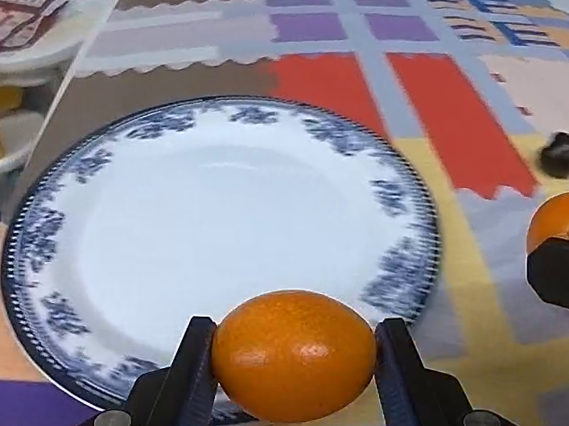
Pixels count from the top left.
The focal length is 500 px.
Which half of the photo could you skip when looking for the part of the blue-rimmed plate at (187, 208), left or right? right
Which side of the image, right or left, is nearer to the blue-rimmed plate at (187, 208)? left
